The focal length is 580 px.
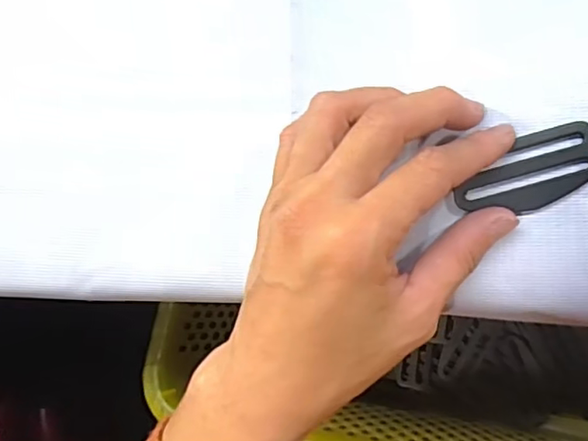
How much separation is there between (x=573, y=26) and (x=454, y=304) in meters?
0.121

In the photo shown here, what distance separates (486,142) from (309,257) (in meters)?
0.078

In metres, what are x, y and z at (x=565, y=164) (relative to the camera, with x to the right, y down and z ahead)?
(0.106, -0.021, 0.211)

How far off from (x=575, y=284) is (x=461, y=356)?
19.2 cm

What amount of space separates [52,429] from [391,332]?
483 millimetres

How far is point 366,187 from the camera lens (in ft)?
0.650

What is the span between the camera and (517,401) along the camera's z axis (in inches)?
15.00

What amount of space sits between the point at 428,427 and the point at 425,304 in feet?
0.676

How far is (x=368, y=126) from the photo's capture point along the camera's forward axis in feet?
0.644

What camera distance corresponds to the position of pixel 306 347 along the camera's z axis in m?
0.197

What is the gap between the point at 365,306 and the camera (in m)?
0.193

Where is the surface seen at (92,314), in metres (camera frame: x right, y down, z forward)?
(-0.192, 0.092, 0.636)

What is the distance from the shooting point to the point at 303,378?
7.91 inches

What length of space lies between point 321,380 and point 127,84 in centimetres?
35.5

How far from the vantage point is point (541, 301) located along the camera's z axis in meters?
0.220

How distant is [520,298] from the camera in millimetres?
222

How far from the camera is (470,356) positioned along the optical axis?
0.393 meters

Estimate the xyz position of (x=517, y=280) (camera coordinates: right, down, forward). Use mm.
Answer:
(89, 24, 221)
